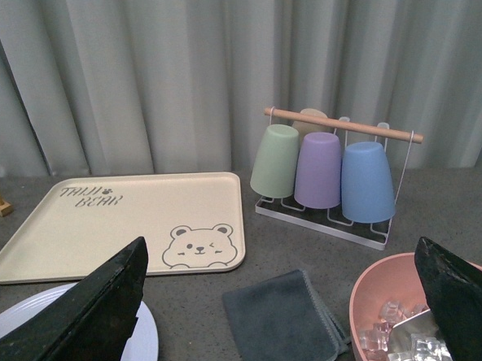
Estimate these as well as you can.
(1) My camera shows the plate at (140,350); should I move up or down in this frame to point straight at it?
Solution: down
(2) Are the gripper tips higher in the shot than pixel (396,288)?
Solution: yep
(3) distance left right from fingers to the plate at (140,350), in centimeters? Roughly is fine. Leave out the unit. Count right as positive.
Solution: -13
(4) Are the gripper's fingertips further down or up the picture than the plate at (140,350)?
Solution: up
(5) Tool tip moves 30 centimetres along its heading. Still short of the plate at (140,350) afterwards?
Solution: nope
